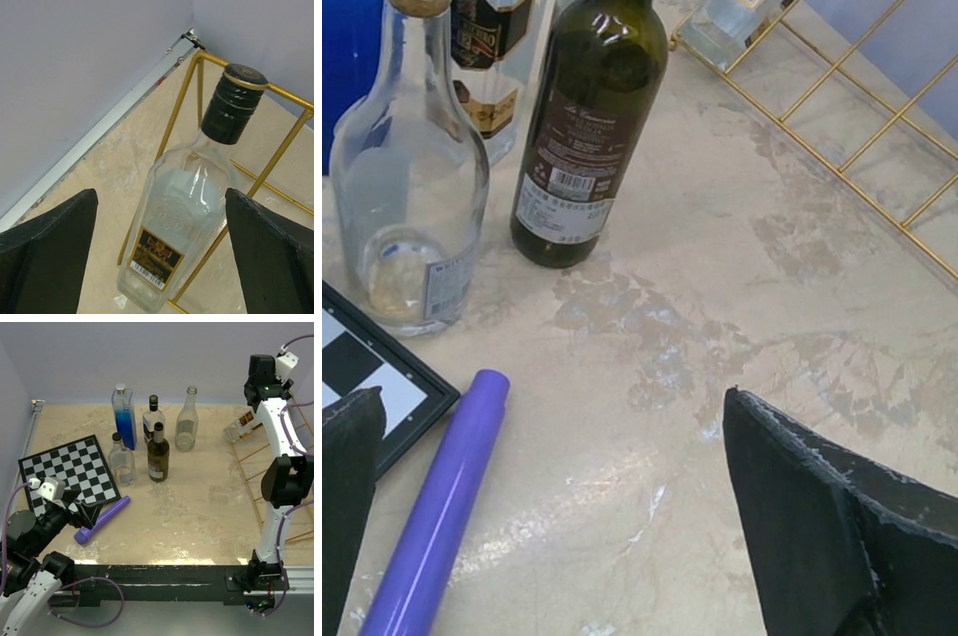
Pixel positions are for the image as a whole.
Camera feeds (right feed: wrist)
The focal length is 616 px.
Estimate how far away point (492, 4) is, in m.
0.412
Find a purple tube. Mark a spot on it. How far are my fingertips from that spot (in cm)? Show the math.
Where the fingertips would meet: pixel (552, 400), depth ~ 14.8 cm
Purple tube: pixel (435, 522), depth ~ 33.6 cm
Forward = object depth - fingertip depth = 33.6 - 14.8 = 18.8 cm
Right of the fingertips ~ -7.5 cm
Down from the fingertips ~ 9.9 cm
Distance = sqrt(forward**2 + right**2 + down**2) = sqrt(18.8**2 + (-7.5)**2 + 9.9**2) = 22.5 cm
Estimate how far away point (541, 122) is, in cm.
39.9
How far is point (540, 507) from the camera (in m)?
0.387
